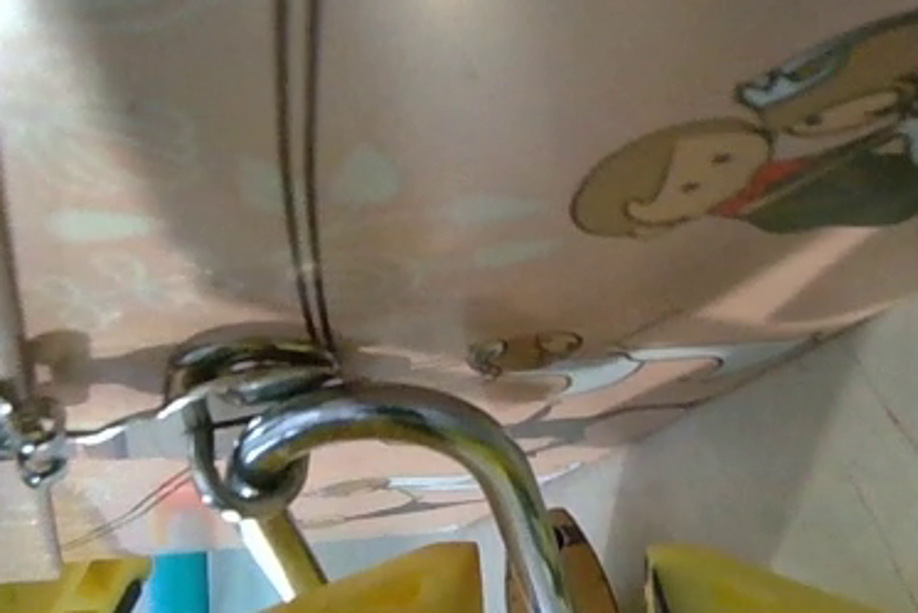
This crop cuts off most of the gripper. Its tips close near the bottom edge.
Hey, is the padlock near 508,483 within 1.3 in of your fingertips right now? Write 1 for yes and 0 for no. 1
